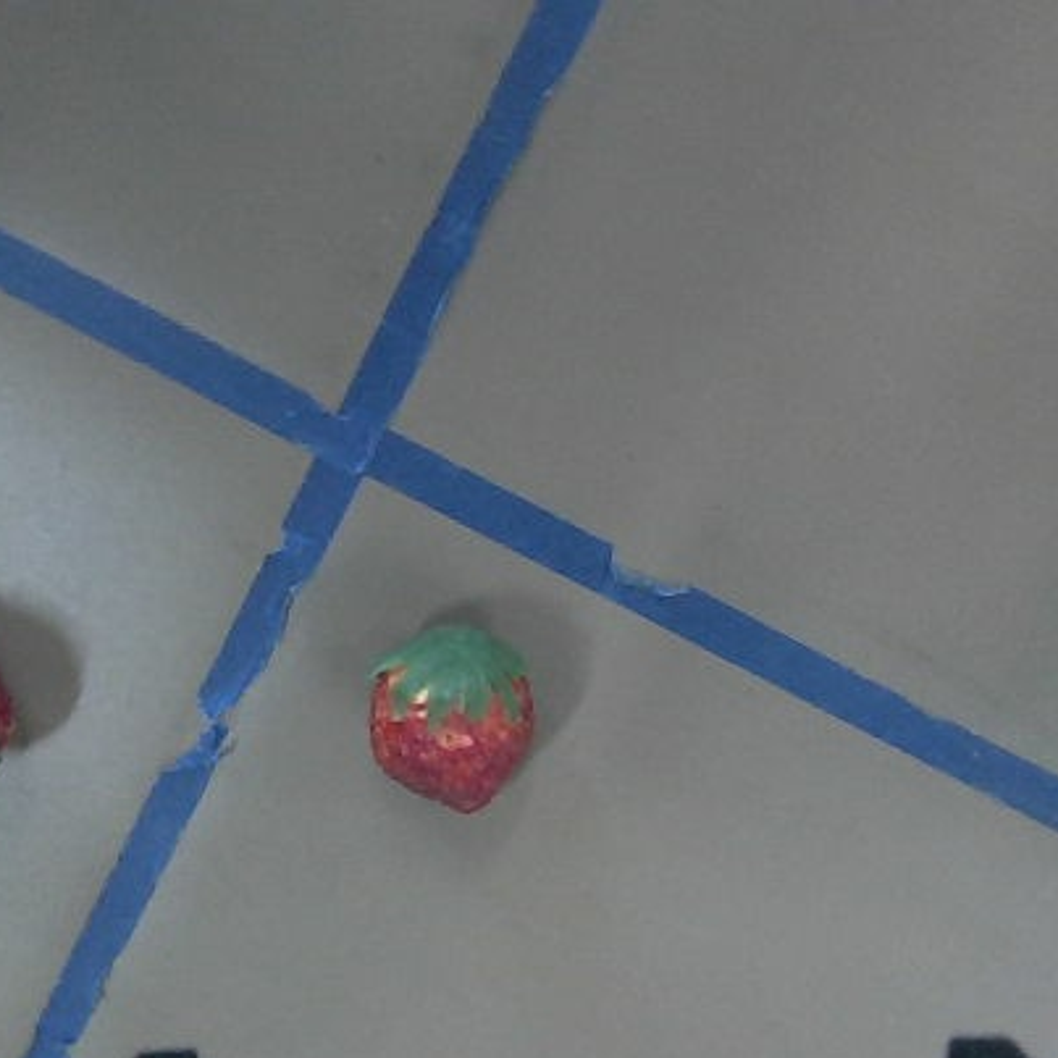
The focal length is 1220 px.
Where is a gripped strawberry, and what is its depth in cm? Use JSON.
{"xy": [450, 697], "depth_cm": 21.3}
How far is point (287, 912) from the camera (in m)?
0.254
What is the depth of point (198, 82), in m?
0.211
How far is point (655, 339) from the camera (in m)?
0.221
